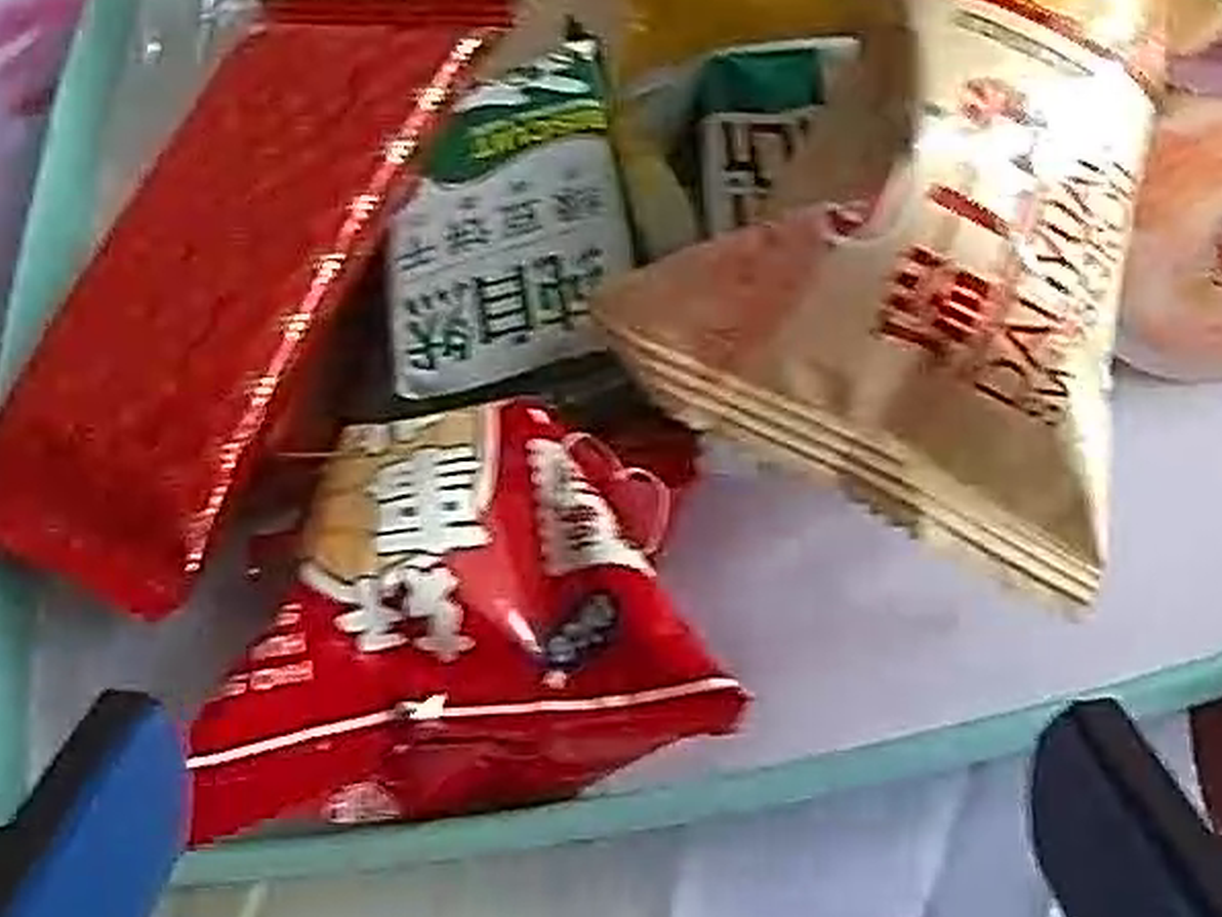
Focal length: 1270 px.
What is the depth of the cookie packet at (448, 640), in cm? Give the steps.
Physical span ≈ 4.9 cm
Edges: (414, 419), (474, 810)
Span in the image = √((474 − 414)² + (810 − 419)²) = 396 px
Distance from the camera = focal length × physical span ÷ span in the image = 1270 × 4.9 ÷ 396 = 15.7 cm
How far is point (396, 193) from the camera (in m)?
0.203
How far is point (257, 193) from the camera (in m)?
0.205
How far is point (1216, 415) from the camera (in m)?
0.177
